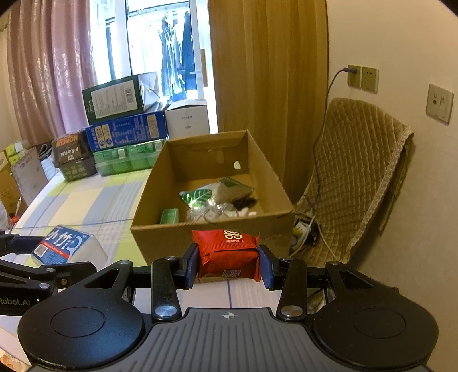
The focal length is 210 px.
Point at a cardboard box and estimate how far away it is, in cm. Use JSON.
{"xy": [191, 163], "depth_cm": 54.8}
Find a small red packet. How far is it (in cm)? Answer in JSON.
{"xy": [228, 253], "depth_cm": 12.3}
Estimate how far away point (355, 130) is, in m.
0.613
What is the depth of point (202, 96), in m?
1.491
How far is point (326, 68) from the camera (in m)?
0.728
